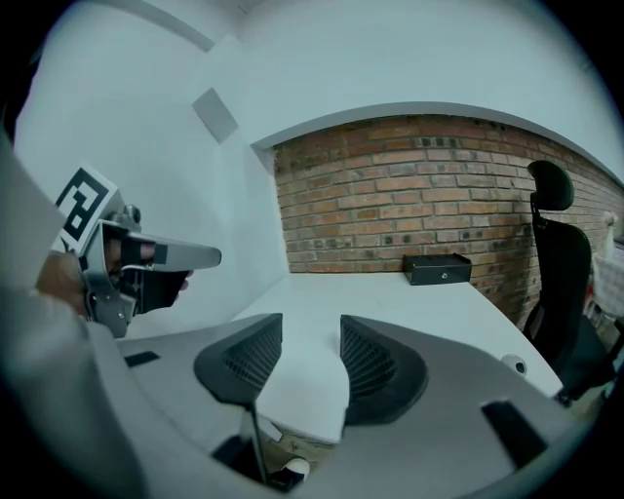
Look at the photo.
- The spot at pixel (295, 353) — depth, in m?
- 0.29 metres
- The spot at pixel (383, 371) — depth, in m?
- 0.06 metres
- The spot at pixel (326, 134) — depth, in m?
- 0.59 metres
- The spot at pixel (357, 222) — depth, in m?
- 0.63 metres
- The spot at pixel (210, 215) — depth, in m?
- 0.55 metres
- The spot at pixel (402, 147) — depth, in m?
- 0.50 metres
